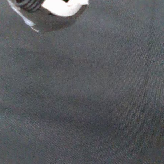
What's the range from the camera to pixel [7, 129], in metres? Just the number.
0.184
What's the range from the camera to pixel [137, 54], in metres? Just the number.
0.218
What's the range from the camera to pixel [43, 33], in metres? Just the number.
0.228
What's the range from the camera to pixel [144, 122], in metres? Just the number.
0.187
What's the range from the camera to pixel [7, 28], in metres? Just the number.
0.230
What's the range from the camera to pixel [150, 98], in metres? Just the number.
0.197
